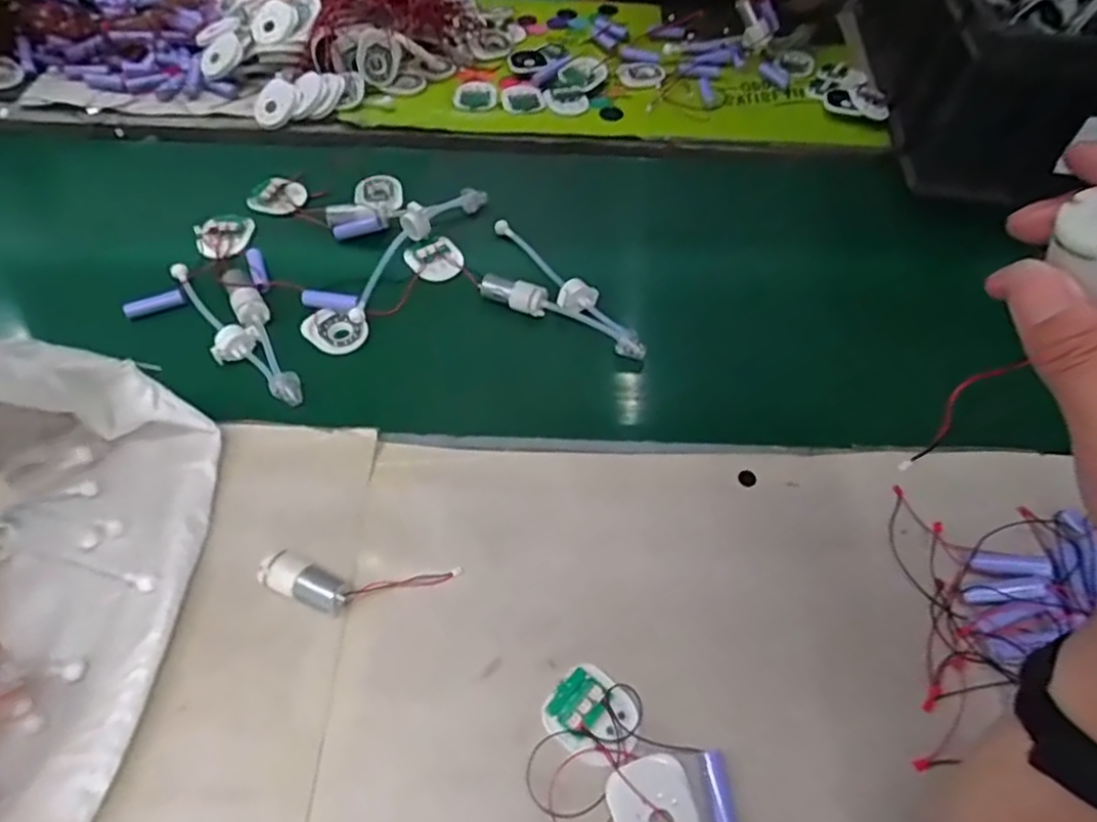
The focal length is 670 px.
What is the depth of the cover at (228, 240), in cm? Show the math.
Opposite edges: (193, 228), (255, 228)
Physical size ≈ 6.1 cm
Size in pixels = 255 - 193 = 62 px
Distance from the camera = focal length * physical size / size in pixels = 670 * 6.1 / 62 = 65.9 cm
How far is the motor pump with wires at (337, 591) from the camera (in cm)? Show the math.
Opposite edges: (267, 557), (456, 576)
Physical size ≈ 12.9 cm
Size in pixels = sqrt((456 - 267)^2 + (576 - 557)^2) = 190 px
Distance from the camera = focal length * physical size / size in pixels = 670 * 12.9 / 190 = 45.5 cm
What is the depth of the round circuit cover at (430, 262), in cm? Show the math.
Opposite edges: (412, 271), (461, 252)
Physical size ≈ 5.2 cm
Size in pixels = sqrt((461 - 412)^2 + (271 - 252)^2) = 53 px
Distance from the camera = focal length * physical size / size in pixels = 670 * 5.2 / 53 = 65.7 cm
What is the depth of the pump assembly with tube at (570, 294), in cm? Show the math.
Opposite edges: (496, 233), (642, 344)
Physical size ≈ 16.7 cm
Size in pixels = sqrt((642 - 496)^2 + (344 - 233)^2) = 183 px
Distance from the camera = focal length * physical size / size in pixels = 670 * 16.7 / 183 = 61.1 cm
